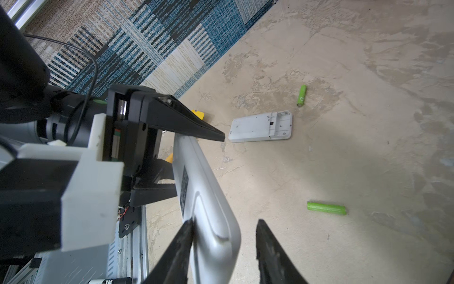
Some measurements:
Gripper needs to go left or right to reach the green battery located at (336, 209)? Use a full sentence.
For alignment with the green battery located at (336, 209), the direction of travel is right.
how much to nudge the hand left or right for the white casing located at (270, 125)
I need it in centimetres. Use a full sentence.
To line the gripper up with the white casing located at (270, 125), it needs to move 9.1 cm right.
How far forward is the green battery located at (336, 209), measured from the fingertips along where the gripper points, in centimetres? Use a full sentence.
The axial distance from the jaws to the green battery located at (336, 209) is 8.0 cm.
